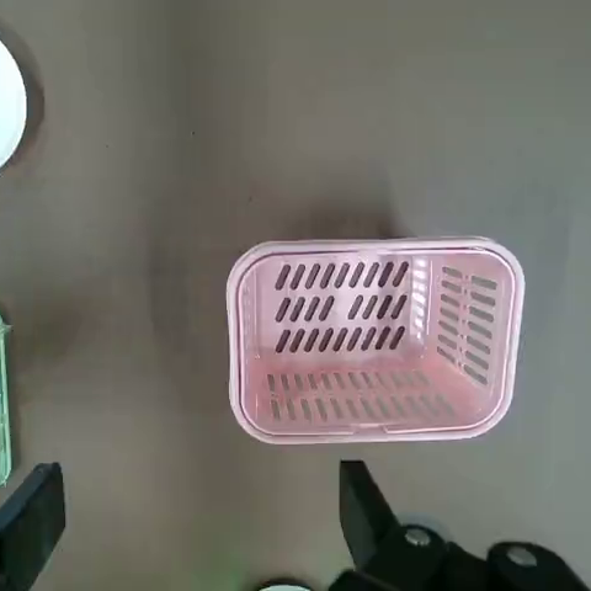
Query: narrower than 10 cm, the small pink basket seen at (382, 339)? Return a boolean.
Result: False
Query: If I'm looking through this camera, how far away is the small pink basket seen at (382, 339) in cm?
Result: 60.6 cm
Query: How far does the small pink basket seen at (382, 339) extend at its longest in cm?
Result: 27.4 cm
